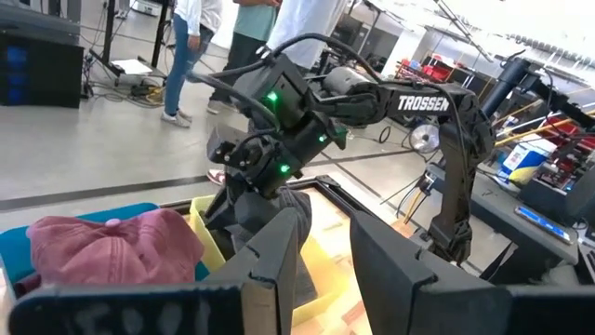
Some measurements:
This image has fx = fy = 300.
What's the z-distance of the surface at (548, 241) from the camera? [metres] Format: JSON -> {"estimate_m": 0.805}
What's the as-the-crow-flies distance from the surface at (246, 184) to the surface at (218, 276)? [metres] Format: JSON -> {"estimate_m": 0.333}
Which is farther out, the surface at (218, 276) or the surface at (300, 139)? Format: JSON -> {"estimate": "surface at (300, 139)"}
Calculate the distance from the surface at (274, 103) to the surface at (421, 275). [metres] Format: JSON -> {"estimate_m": 0.278}
